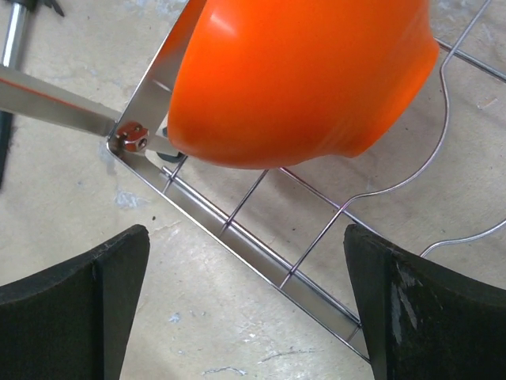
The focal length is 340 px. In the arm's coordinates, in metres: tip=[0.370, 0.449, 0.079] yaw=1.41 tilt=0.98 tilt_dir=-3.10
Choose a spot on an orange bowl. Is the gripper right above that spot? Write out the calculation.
Orange bowl: pixel (305, 70)
Where the gripper would land: (277, 225)
Gap right in the image ≈ 0.034 m
Gap up in the image ≈ 0.042 m
Image right, in the arm's axes = (cos(yaw), sin(yaw)) = (cos(1.41), sin(1.41)) = (0.160, 0.987)
Image up, in the arm's axes = (-sin(yaw), cos(yaw)) = (-0.987, 0.160)
Move = gap right * image right + gap up * image up = 0.034 * (0.160, 0.987) + 0.042 * (-0.987, 0.160) = (-0.036, 0.040) m
Goal = tip + move = (0.370, 0.449) + (-0.036, 0.040) = (0.334, 0.489) m
Length of the move = sqrt((-0.036)^2 + 0.040^2) = 0.054 m
Lined up (within 0.02 m)? 0.054 >= 0.02, so no
